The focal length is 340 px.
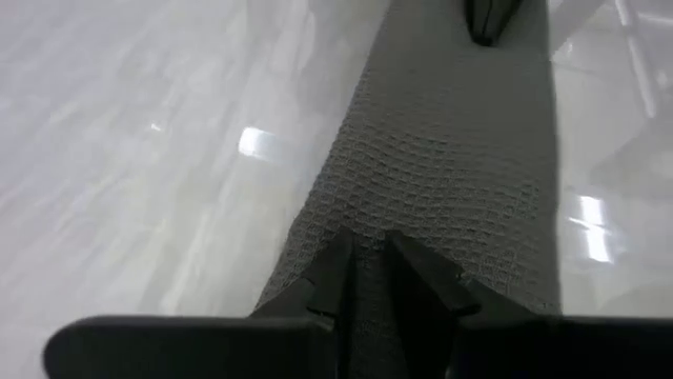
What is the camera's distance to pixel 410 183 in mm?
126

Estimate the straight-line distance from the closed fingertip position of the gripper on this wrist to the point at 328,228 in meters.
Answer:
0.016

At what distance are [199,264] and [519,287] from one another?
108 mm

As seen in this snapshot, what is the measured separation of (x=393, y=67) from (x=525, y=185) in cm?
7.3

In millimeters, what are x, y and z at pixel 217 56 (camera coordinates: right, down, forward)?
(-57, -64, 158)

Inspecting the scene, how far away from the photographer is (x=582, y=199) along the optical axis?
7.01 inches

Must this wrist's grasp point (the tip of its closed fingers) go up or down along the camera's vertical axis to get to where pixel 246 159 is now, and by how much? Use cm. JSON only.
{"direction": "up", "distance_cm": 3.3}

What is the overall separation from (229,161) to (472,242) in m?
0.097

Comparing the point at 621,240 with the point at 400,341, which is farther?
the point at 621,240

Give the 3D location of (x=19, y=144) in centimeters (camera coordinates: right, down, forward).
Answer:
(-11.3, -1.7, 11.9)

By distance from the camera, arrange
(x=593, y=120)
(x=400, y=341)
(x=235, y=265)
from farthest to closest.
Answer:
(x=593, y=120), (x=235, y=265), (x=400, y=341)

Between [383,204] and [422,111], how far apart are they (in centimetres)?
4.9

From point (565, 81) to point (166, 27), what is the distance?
0.236m

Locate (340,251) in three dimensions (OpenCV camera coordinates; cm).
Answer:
(0.0, 1.5, 8.7)

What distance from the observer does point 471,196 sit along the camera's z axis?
0.125 m

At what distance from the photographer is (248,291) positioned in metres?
0.118

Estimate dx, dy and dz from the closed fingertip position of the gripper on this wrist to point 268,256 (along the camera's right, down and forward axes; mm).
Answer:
(-36, 4, 15)

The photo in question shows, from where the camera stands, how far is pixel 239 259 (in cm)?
12.2

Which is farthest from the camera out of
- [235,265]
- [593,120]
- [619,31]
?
[619,31]

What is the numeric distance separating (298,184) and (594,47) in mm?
251

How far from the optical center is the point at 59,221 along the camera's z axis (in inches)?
4.43

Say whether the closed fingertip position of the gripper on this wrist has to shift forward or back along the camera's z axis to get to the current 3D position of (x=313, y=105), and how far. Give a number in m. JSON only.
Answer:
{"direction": "forward", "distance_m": 0.050}

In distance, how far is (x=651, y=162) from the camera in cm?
20.6

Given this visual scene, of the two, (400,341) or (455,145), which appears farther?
(455,145)

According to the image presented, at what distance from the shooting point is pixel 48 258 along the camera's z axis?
4.22 inches

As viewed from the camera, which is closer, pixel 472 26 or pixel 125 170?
pixel 125 170

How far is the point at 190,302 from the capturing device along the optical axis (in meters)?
0.112
